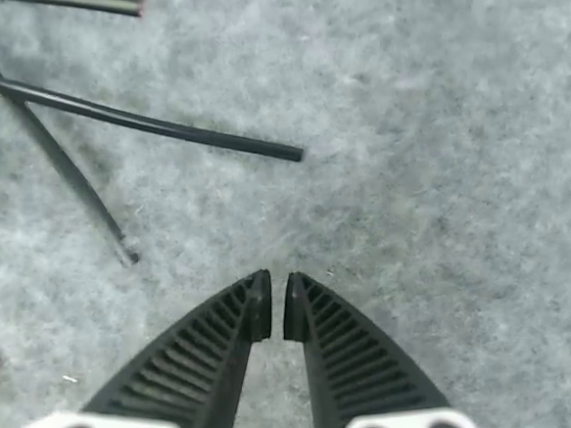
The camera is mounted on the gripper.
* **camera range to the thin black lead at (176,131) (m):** 0.144
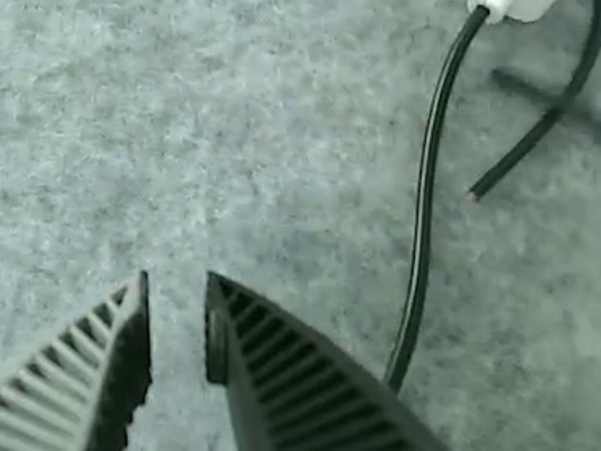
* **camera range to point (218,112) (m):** 0.183
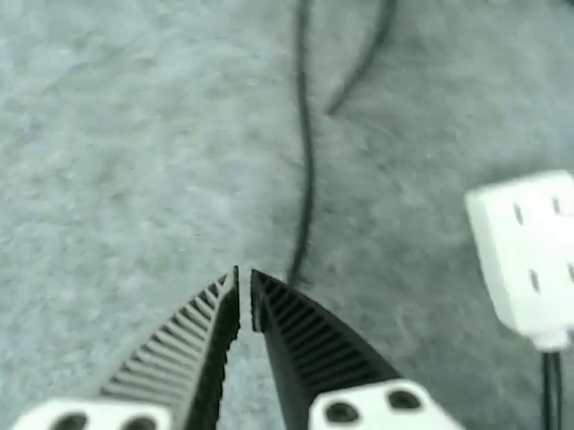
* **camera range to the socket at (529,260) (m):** 0.124
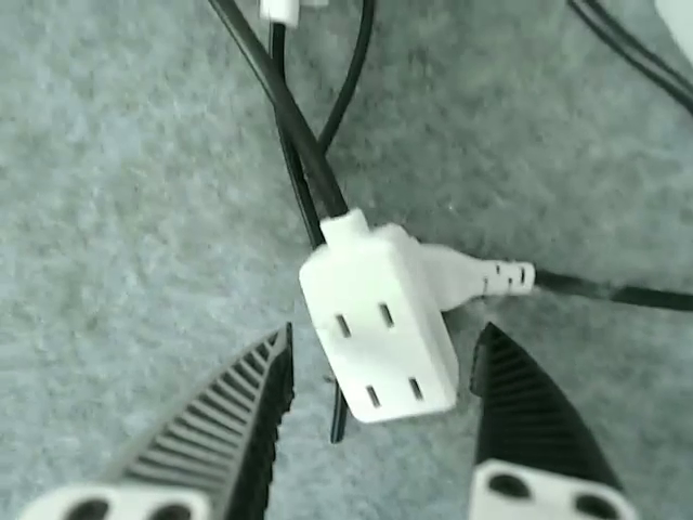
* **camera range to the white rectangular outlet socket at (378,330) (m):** 0.115
